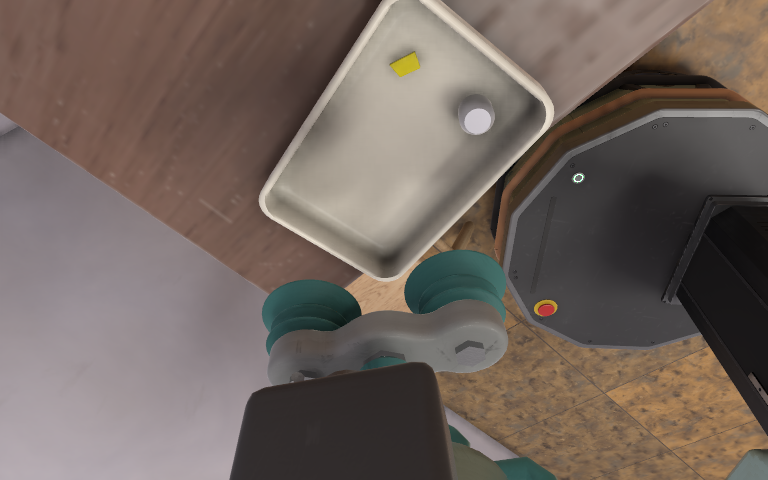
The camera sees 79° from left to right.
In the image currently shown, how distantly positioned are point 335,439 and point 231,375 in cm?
110.7

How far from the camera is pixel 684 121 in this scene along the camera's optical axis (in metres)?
0.73

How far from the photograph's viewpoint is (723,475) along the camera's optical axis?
1.75m

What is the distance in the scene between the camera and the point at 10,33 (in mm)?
186

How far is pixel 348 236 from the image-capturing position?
0.744 feet

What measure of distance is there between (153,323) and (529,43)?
3.408 ft

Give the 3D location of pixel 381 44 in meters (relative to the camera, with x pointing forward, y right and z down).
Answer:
(0.177, -0.001, -0.074)

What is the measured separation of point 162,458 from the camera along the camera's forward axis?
34.32 inches

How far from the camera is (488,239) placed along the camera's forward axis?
1197 millimetres

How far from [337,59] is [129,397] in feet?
3.04

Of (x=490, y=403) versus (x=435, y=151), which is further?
(x=490, y=403)

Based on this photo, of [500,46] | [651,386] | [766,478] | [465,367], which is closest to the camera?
[465,367]

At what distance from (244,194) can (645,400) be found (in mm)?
1687

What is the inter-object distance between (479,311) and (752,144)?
85.6 cm

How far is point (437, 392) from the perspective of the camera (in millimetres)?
71

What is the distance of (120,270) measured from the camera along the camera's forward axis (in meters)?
1.03

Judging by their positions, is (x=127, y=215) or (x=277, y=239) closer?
(x=277, y=239)

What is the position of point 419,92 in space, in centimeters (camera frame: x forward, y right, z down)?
(18.6, 1.4, -5.9)

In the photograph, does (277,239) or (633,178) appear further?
(633,178)

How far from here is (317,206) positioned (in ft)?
0.72

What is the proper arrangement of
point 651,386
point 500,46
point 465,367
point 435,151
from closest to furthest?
point 465,367 → point 500,46 → point 435,151 → point 651,386

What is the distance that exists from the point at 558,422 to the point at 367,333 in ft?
5.68

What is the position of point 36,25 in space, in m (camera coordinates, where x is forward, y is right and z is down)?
(0.184, -0.137, -0.084)
